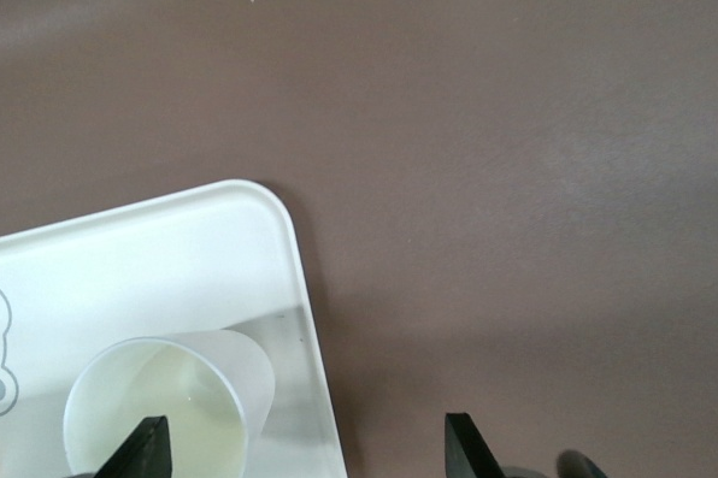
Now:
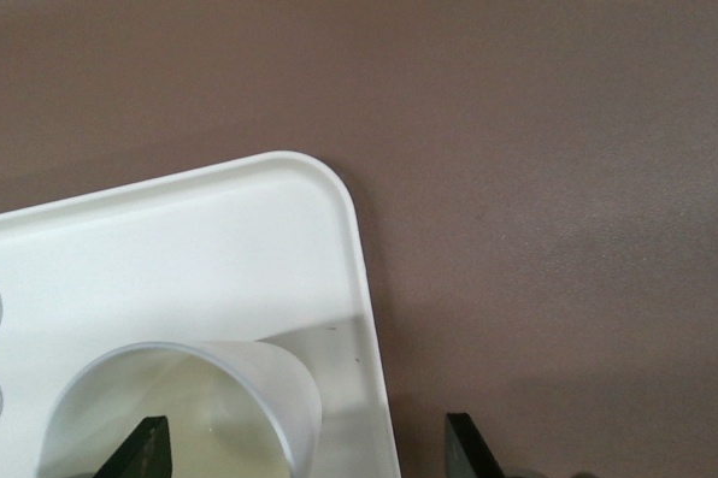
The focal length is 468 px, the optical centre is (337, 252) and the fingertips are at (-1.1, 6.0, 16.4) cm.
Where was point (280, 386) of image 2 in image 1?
[240, 365]
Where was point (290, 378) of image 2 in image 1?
[248, 358]
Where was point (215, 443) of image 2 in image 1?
[193, 409]
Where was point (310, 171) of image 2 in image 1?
[256, 194]
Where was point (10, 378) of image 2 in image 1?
[22, 368]
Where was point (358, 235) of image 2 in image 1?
[296, 244]
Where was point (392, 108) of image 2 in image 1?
[320, 141]
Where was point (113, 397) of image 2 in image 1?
[112, 381]
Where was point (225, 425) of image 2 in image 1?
[200, 394]
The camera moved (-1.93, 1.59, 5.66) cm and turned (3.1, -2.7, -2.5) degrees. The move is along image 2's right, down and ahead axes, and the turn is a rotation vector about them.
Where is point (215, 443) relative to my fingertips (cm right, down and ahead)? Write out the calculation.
Same point in image 1: (193, 409)
Lens distortion: small, but the parallax is too slight for a reliable depth
Depth by eye ≈ 20.1 cm
Right of the camera = (x - centre x) * depth / focal length = (215 - 337) * 20.1 / 468 = -5.2 cm
Down from the camera = (y - centre y) * depth / focal length = (443 - 252) * 20.1 / 468 = 8.2 cm
Offset = (right, down, depth) - fingertips = (-5.2, 8.2, 20.1) - (-1.1, 6.0, 16.4) = (-4.1, 2.2, 3.7) cm
Between the fingers? no
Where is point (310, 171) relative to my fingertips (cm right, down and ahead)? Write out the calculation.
Same point in image 1: (256, 194)
Lens distortion: small
With the camera's turn undone = (256, 194) rotated by (-3.1, 2.7, 2.5) degrees = (281, 217)
Shift in y = 217 - 171 = 46 px
Pixels from centre = 217 - 252 = -35 px
Depth = (focal length * move down - pixels from centre * move ahead) / shift = (468 * 1.59 - (-35) * 5.66) / 46 = (744.12 - (-198.1)) / 46 = 942.22 / 46 = 20.5 cm
Right of the camera = (x - centre x) * depth / focal length = (310 - 337) * 20.5 / 468 = -1.2 cm
Down from the camera = (y - centre y) * depth / focal length = (171 - 252) * 20.5 / 468 = -3.5 cm
Offset = (right, down, depth) - fingertips = (-1.2, -3.5, 20.5) - (-1.1, 6.0, 16.4) = (-0.1, -9.5, 4.1) cm
Between the fingers? no
